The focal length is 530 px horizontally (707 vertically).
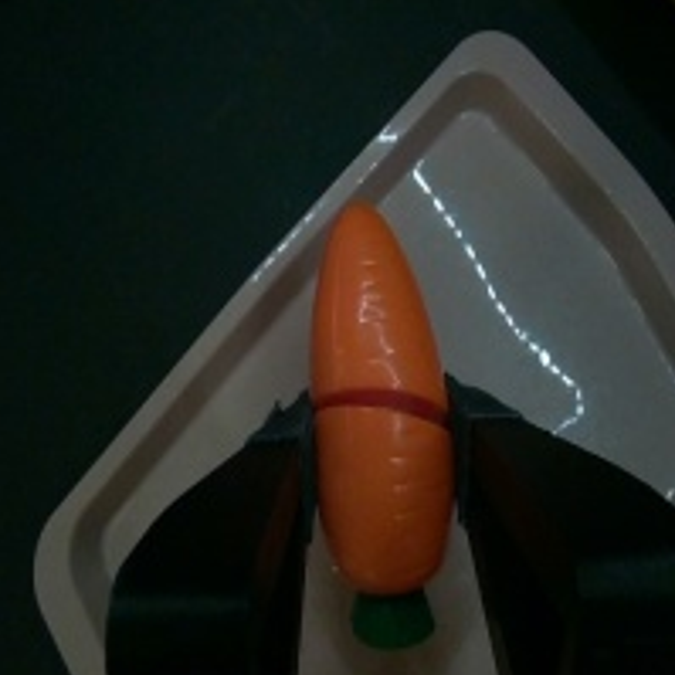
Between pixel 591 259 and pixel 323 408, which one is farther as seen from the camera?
pixel 591 259

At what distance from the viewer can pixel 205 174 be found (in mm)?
195

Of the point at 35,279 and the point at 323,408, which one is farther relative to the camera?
the point at 35,279

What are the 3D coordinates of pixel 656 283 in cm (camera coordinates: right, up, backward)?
(10.7, 1.4, -17.4)

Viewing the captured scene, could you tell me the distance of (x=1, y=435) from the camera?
0.188 meters

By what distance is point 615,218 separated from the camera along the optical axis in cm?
17.7

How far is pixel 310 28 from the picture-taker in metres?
0.200

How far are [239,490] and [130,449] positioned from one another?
9.8cm

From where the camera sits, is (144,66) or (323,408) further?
(144,66)

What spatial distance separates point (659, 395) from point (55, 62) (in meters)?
0.237

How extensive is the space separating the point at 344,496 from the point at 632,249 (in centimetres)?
12.3

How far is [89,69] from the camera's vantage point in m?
0.203

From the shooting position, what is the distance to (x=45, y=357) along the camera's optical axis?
19.0 centimetres

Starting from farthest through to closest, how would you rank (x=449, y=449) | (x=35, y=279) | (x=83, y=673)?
(x=35, y=279) → (x=83, y=673) → (x=449, y=449)

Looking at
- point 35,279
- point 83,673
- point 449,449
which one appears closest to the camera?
point 449,449

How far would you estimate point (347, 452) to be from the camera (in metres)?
0.123

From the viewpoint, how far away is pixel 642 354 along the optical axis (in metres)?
0.178

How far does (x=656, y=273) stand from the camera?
17.3cm

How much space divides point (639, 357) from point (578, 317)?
23 millimetres

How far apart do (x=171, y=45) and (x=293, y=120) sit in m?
0.052

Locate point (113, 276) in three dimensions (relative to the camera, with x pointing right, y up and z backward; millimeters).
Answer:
(-80, 16, -192)

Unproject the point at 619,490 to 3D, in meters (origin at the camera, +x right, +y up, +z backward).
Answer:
(0.045, -0.018, -0.083)
